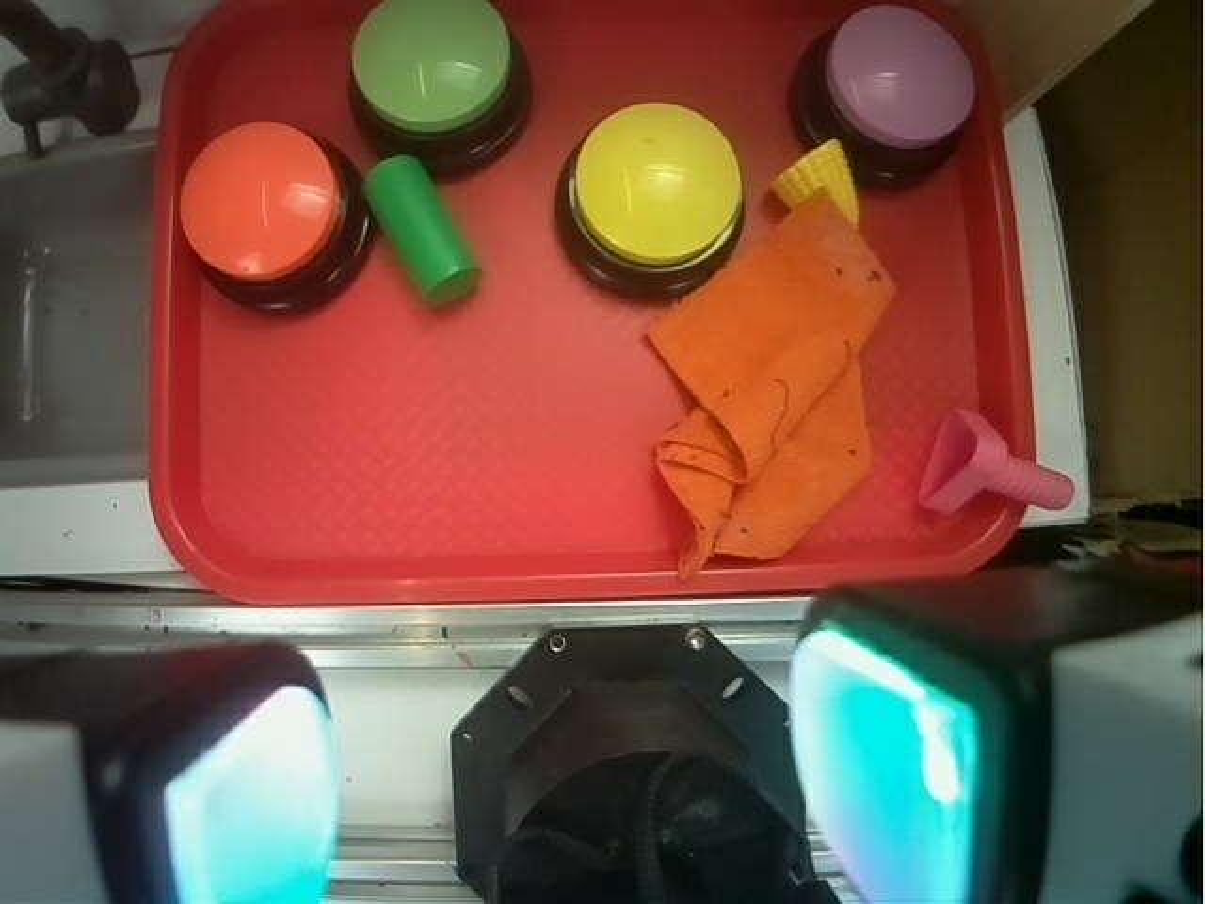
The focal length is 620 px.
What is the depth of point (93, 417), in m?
0.289
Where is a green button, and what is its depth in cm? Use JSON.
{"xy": [433, 66], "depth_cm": 26.0}
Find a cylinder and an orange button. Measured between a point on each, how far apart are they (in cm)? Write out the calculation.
Cylinder: at (422, 230), depth ~ 26.1 cm
Orange button: at (262, 198), depth ~ 25.8 cm
Offset across the image ~ 7.1 cm
Depth offset = 26.1 - 25.8 = 0.3 cm
Total distance = sqrt(offset across the image**2 + depth offset**2) = sqrt(7.1**2 + 0.3**2) = 7.1 cm
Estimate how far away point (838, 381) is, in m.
0.279
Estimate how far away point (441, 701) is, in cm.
27.8
